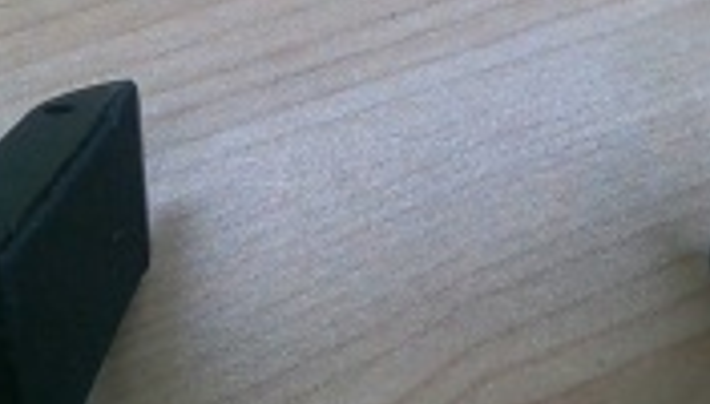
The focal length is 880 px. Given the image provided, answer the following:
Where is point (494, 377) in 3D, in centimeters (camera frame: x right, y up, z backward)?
(1.6, -2.0, -10.5)

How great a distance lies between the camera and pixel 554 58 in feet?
0.395

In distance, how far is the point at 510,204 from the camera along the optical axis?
113 mm

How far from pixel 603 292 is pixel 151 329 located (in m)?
0.055

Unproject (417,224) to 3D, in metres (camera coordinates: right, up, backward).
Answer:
(0.008, -0.003, -0.112)

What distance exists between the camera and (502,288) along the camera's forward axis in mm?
109

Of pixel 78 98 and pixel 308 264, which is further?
pixel 308 264

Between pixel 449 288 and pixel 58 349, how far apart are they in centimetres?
5.1

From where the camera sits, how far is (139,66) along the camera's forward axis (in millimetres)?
120

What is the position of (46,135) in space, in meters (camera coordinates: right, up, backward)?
(-0.028, 0.006, -0.079)

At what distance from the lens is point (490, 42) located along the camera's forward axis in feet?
0.398

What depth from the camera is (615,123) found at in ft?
0.384

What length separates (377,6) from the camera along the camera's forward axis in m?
0.123

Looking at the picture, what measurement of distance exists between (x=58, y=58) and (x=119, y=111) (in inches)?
1.63

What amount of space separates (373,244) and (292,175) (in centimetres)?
1.4

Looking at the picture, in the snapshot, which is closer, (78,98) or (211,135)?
(78,98)

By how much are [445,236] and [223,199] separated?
2.9cm

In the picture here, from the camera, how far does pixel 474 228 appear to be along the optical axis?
0.112 m

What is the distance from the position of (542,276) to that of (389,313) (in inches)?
0.77

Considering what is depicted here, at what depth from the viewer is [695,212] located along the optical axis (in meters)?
0.113
